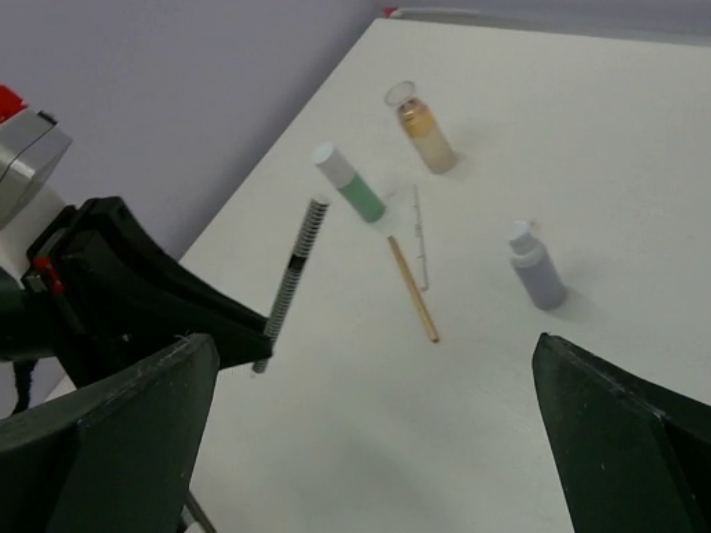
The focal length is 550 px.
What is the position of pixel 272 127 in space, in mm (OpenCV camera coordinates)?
(-136, -229, 903)

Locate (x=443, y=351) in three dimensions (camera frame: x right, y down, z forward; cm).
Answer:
(8.6, 8.2, 52.4)

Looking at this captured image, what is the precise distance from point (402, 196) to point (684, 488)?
1.967ft

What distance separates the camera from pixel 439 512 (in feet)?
1.471

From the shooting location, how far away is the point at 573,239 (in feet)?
1.680

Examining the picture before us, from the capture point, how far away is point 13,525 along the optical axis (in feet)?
0.223

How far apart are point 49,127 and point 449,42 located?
25.35 inches

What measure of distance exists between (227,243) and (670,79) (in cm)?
59.1

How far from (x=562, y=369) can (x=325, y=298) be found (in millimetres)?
526

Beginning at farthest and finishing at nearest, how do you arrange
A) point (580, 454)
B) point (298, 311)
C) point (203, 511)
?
point (298, 311), point (203, 511), point (580, 454)

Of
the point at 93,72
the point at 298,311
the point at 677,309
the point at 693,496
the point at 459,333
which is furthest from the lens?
the point at 93,72

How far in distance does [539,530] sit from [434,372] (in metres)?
0.164

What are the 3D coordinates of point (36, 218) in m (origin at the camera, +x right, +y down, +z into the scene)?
(-0.155, -0.023, 0.267)

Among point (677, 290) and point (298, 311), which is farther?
point (298, 311)

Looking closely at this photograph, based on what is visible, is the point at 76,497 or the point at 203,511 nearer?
the point at 76,497

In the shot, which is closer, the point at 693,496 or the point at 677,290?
the point at 693,496

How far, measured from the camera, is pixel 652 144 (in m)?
0.519

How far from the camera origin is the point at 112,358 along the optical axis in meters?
0.287

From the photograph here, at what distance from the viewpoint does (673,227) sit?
468 millimetres

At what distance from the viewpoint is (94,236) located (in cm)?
27.1

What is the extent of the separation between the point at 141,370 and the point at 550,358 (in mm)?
93

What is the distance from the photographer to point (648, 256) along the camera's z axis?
1.530 ft

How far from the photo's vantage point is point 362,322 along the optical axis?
595 millimetres
